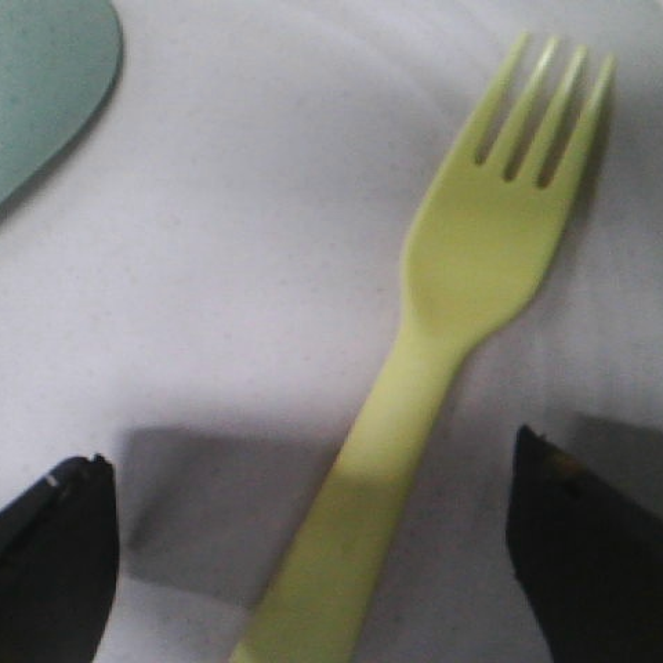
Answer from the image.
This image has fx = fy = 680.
Between the claim that the fork @ <488, 224> is further left than the grey-green spoon @ <3, 82> and the claim that the grey-green spoon @ <3, 82> is further left than the fork @ <488, 224>, which is mistaken, the second claim or the first claim?
The first claim
Moving a pointer rightward across the image, is the fork @ <488, 224> reached after the grey-green spoon @ <3, 82>?
Yes
A hand reaching in from which edge of the photo is less likely to knock the plate @ <178, 311>, left or right?
Right
